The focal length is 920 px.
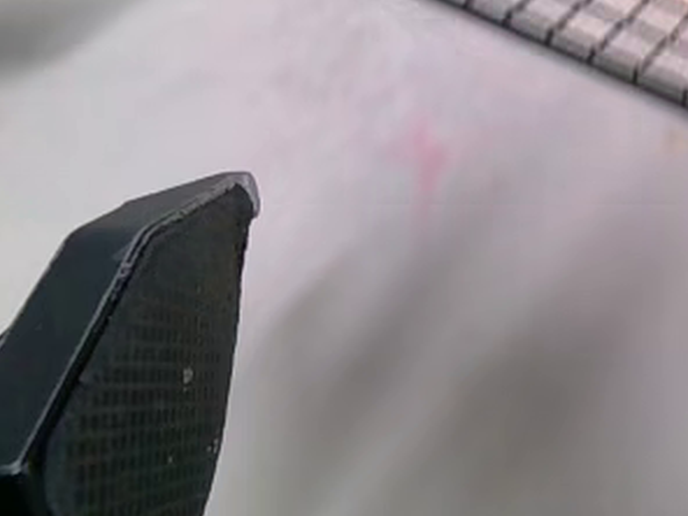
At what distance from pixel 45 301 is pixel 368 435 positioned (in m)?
0.10

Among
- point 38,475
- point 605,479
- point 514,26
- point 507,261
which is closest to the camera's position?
point 38,475

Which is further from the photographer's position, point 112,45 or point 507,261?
point 112,45

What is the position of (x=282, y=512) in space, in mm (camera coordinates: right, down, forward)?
(-9, 41, 158)

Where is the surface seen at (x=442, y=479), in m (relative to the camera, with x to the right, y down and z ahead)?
(0.017, 0.037, 0.156)

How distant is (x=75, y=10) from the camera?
0.26 metres

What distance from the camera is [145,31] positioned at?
0.25m

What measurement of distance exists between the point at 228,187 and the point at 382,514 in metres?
0.08

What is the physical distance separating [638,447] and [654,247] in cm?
4.2

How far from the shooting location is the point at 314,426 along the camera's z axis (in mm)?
166

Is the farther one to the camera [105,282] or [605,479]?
[605,479]

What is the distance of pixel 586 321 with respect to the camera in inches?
6.60

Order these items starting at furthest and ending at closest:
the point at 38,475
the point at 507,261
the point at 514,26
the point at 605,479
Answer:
the point at 514,26 > the point at 507,261 > the point at 605,479 > the point at 38,475

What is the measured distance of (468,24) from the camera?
8.92 inches

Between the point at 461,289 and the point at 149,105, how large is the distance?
0.311 feet

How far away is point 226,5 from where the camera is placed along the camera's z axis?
24.7cm

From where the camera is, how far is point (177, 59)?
0.774 feet

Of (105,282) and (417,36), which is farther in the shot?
(417,36)

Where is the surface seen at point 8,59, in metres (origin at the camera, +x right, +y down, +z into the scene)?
(-0.086, -0.052, 0.247)

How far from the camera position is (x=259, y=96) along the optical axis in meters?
0.22

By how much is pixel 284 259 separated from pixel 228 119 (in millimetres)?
46

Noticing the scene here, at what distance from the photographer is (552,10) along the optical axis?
0.22 meters

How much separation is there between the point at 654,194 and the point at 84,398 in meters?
0.14
